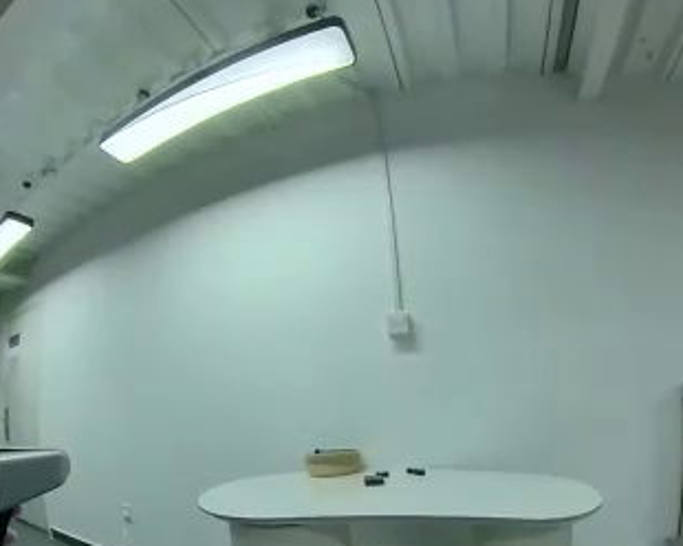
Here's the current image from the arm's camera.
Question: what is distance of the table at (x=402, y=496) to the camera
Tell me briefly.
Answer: 0.79 m from the camera.

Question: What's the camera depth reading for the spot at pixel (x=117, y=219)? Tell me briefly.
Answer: Its depth is about 2.36 m.

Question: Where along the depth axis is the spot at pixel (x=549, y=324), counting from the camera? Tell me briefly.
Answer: The spot at pixel (x=549, y=324) sits about 1.18 m away.

